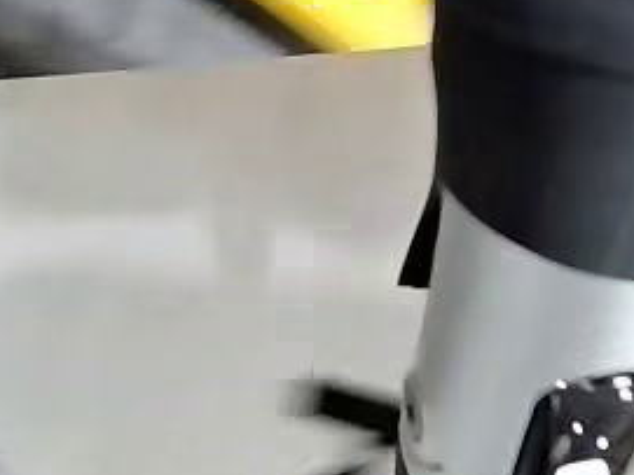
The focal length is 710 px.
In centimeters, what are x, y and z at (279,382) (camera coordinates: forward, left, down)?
(22.5, 1.1, 4.3)

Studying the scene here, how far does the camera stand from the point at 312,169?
0.239 metres

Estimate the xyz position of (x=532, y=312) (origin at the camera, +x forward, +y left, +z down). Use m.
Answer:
(0.080, -0.024, 0.008)

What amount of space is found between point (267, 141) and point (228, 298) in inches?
2.23

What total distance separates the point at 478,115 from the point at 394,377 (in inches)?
5.64

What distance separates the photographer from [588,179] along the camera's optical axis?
0.064 meters

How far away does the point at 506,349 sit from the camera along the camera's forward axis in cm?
8.7

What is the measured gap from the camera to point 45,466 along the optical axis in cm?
27.9

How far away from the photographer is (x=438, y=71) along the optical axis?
73mm

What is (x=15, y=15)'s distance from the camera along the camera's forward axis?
675 mm

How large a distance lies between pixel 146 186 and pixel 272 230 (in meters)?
0.072

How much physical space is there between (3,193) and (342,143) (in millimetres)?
194

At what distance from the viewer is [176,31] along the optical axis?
0.818 metres

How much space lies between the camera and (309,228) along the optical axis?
9.19 inches

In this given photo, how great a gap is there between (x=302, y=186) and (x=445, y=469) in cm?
14.2

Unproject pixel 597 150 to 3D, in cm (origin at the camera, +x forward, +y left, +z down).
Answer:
(6.2, -2.6, -0.8)

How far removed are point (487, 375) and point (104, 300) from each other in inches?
8.61

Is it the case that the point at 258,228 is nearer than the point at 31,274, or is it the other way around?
the point at 258,228

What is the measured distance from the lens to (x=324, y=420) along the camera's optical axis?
213 millimetres

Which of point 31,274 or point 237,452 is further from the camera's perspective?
point 31,274
